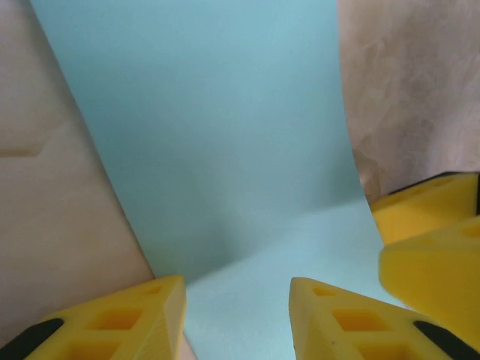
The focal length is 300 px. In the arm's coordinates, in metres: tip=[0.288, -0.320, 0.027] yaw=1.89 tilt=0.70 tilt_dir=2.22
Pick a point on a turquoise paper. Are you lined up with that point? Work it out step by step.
Turquoise paper: pixel (208, 99)
Spot straight below the gripper: (216, 274)
Error right in the picture ~ -0.002 m
Error up in the picture ~ 0.058 m
Picture right, in the arm's axes = (cos(yaw), sin(yaw)) = (cos(1.89), sin(1.89)) = (-0.314, 0.949)
Picture up, in the arm's axes = (-sin(yaw), cos(yaw)) = (-0.949, -0.314)
Move = error right * picture right + error up * picture up = -0.002 * (-0.314, 0.949) + 0.058 * (-0.949, -0.314) = (-0.054, -0.020) m
Target = tip + move = (0.288, -0.320) + (-0.054, -0.020) = (0.234, -0.340) m
Length of the move = sqrt((-0.054)**2 + (-0.020)**2) = 0.058 m
Lined up (within 0.02 m)? 0.058 >= 0.02, so no
